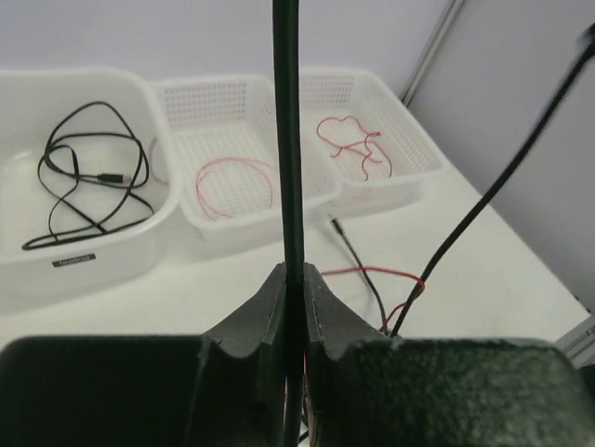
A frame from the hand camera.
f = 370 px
the tub seen at (139, 244) range from camera: 47.0 cm
the end basket seen at (409, 140) depth value: 78.9 cm
the surface at (415, 111) distance to camera: 104.2 cm
camera depth of the surface at (269, 146): 76.1 cm
more remote of the surface at (21, 295) and the surface at (577, 273): the surface at (577, 273)
distant one of the surface at (510, 134), the surface at (436, 267): the surface at (510, 134)
sensor-to-surface at (485, 117) distance: 86.4 cm
